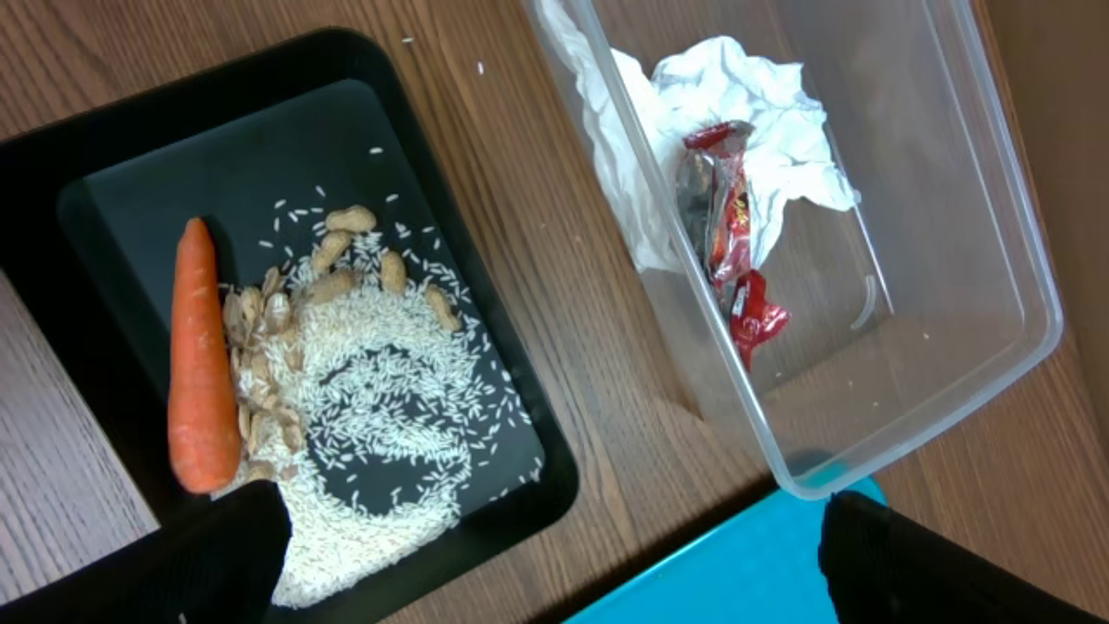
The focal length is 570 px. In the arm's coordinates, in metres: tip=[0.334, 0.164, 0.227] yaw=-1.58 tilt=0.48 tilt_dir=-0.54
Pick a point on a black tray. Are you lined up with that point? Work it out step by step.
Black tray: pixel (97, 314)
Spot straight below the gripper: (450, 354)
Gap right in the image ≈ -0.172 m
Gap up in the image ≈ 0.023 m
Image right, in the arm's axes = (cos(yaw), sin(yaw)) = (cos(-1.58), sin(-1.58)) = (-0.009, -1.000)
Image up, in the arm's axes = (-sin(yaw), cos(yaw)) = (1.000, -0.009)
Move = gap right × image right + gap up × image up = -0.172 × (-0.009, -1.000) + 0.023 × (1.000, -0.009) = (0.025, 0.172) m
Goal = tip + move = (0.334, 0.164) + (0.025, 0.172) = (0.359, 0.336) m
Length of the move = √(0.025² + 0.172²) = 0.174 m
Lined up (within 0.02 m)? 0.174 ≥ 0.02, so no
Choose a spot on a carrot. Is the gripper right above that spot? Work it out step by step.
Carrot: pixel (205, 442)
Spot straight below the gripper: (450, 354)
Gap right in the image ≈ -0.119 m
Gap up in the image ≈ -0.037 m
Image right, in the arm's axes = (cos(yaw), sin(yaw)) = (cos(-1.58), sin(-1.58)) = (-0.009, -1.000)
Image up, in the arm's axes = (-sin(yaw), cos(yaw)) = (1.000, -0.009)
Move = gap right × image right + gap up × image up = -0.119 × (-0.009, -1.000) + (-0.037) × (1.000, -0.009) = (-0.036, 0.119) m
Goal = tip + move = (0.334, 0.164) + (-0.036, 0.119) = (0.298, 0.283) m
Length of the move = √((-0.036)² + 0.119²) = 0.124 m
Lined up (within 0.02 m)? 0.124 ≥ 0.02, so no
